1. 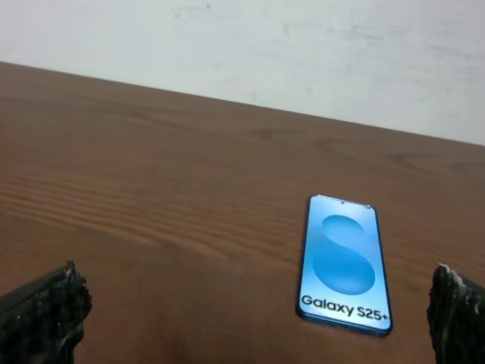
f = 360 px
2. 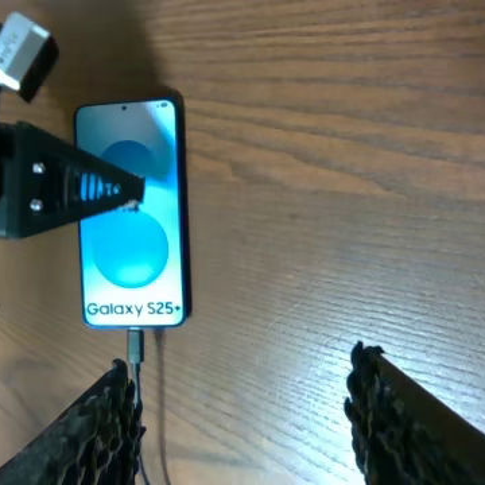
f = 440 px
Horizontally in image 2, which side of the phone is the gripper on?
right

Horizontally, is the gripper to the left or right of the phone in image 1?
left

